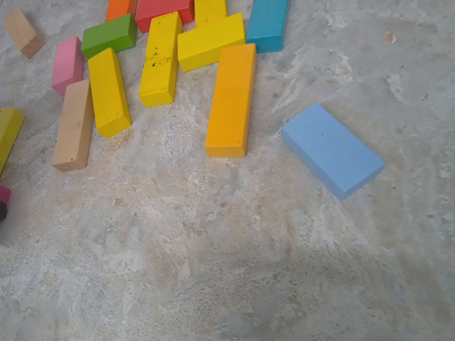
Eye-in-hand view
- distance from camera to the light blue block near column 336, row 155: 16.6 cm
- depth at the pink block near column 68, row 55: 29.9 cm
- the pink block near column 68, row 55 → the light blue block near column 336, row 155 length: 30.1 cm
